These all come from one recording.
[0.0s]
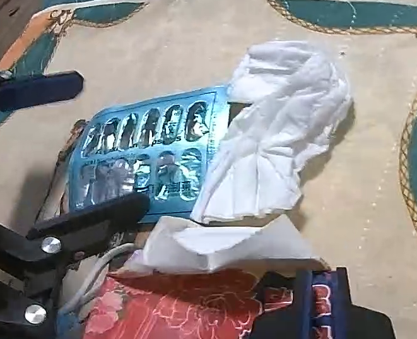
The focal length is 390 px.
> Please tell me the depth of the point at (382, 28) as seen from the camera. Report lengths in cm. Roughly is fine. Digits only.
16
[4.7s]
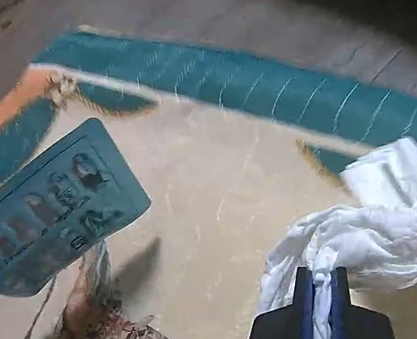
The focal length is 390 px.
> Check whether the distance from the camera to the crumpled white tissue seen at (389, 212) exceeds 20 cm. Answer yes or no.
No
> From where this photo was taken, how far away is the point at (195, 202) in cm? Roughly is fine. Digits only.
21
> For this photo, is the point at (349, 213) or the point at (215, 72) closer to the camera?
point at (349, 213)
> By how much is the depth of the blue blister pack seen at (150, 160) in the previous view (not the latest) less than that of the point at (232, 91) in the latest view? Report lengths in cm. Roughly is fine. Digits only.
5
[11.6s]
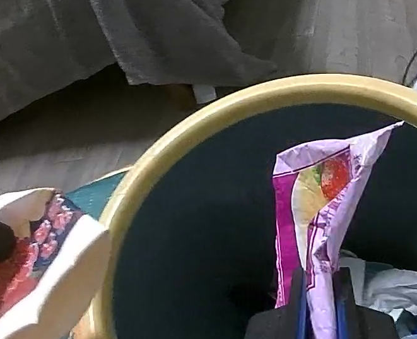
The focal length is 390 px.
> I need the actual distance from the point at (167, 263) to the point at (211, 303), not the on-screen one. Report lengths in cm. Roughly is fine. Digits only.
7
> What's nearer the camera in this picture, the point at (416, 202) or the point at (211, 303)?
point at (416, 202)
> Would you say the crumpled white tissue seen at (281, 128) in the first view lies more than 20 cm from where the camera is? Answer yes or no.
No
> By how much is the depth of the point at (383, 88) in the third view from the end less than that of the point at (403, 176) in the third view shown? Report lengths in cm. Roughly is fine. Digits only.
10
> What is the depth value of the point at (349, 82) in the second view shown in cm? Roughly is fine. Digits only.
21
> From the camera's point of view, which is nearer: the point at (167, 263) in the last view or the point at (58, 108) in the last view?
point at (167, 263) in the last view
